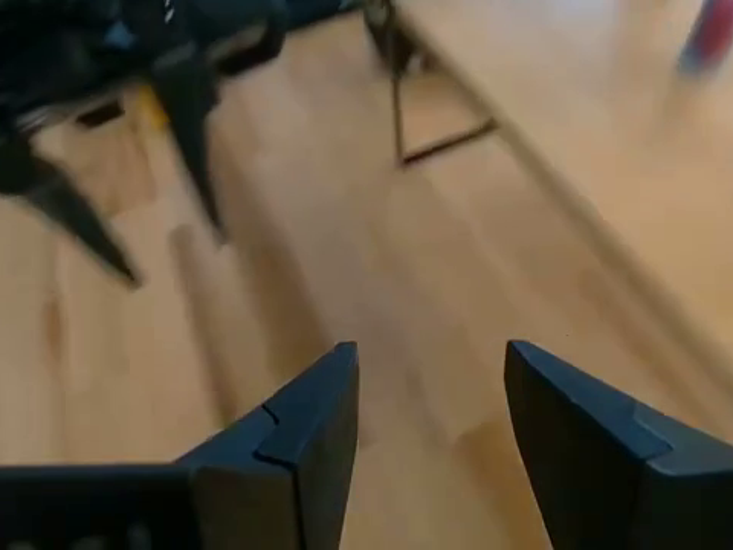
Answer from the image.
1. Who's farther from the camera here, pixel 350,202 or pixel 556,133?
pixel 350,202
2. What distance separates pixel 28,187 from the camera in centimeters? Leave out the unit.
20.8
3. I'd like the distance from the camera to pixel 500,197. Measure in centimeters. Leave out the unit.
40.1
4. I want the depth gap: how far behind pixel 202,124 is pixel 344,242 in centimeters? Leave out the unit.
15.8
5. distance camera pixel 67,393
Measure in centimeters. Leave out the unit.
34.6
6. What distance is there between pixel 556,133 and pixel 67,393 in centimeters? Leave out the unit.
34.8
